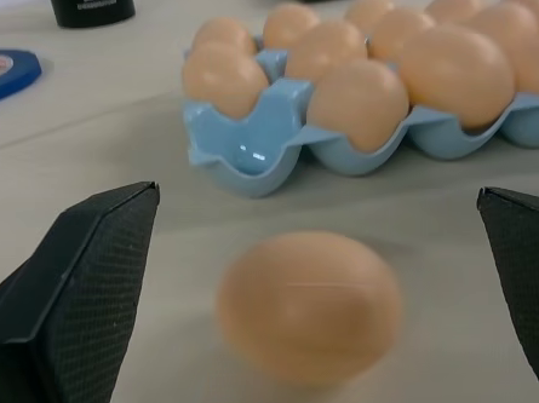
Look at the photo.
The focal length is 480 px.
Prompt: the loose egg broader than 7.8 cm
Response: No.

Prompt: Looking at this photo, what's the depth of the loose egg in centimeters? Roughly is fine. Number only.
Response: 12

